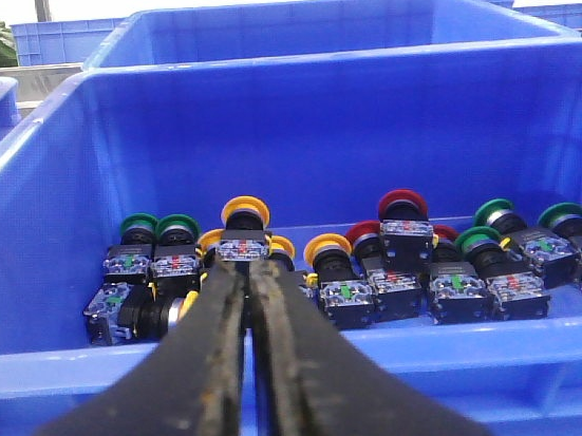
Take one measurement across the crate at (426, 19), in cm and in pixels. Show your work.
Real size ≈ 42.0 cm
Opposite edges: (104, 41), (515, 14)
Size in the image = √((515 − 104)² + (41 − 14)²) = 412 px
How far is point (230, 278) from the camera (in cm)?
10.2
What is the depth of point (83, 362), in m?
0.151
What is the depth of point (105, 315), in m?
0.349
